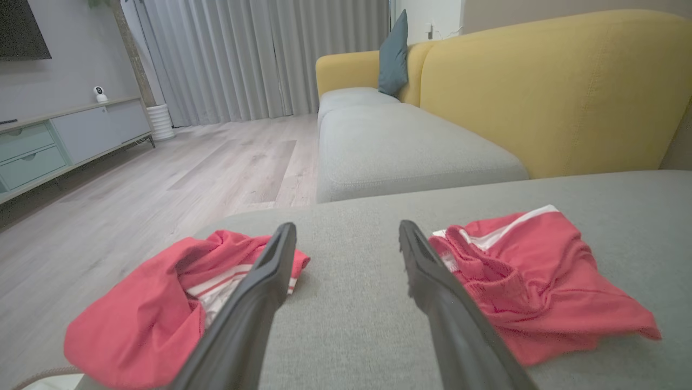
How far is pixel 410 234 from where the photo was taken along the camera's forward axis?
0.310ft

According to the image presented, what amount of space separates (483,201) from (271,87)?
3.649m

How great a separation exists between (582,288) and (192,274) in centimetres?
37.6

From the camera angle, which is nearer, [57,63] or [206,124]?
[57,63]

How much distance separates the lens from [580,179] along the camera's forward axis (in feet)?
1.608

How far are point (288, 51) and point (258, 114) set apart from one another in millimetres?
914

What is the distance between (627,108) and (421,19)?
2.181m

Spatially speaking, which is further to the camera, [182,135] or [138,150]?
[182,135]

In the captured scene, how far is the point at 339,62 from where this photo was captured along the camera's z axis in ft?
8.468

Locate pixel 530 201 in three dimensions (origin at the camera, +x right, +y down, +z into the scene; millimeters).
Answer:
(295, -8, 416)

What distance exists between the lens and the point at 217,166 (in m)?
1.949

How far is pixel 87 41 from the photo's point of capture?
2263 mm

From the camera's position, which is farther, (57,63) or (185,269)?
(57,63)

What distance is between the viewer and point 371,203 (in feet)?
1.579

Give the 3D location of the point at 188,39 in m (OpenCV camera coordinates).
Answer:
(-1.950, -2.071, 3.163)

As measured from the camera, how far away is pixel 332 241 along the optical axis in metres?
0.377

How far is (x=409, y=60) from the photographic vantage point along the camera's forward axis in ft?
5.573

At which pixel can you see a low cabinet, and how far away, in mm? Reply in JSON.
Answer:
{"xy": [59, 136], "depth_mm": 1650}

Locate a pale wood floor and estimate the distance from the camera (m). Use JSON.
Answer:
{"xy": [162, 174], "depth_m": 1.896}
